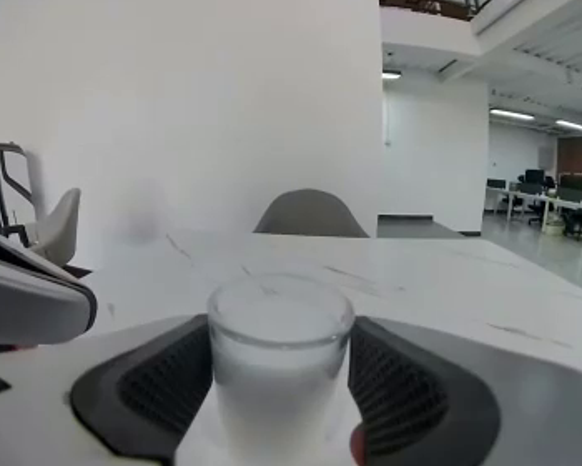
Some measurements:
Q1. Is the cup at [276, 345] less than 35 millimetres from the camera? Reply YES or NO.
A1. NO

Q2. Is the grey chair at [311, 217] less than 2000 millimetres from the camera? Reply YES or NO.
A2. YES

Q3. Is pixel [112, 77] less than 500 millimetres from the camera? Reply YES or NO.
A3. NO

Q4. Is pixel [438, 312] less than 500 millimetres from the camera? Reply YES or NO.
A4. YES

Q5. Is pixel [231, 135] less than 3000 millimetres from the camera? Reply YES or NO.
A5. YES

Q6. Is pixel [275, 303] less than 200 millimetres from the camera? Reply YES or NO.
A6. YES

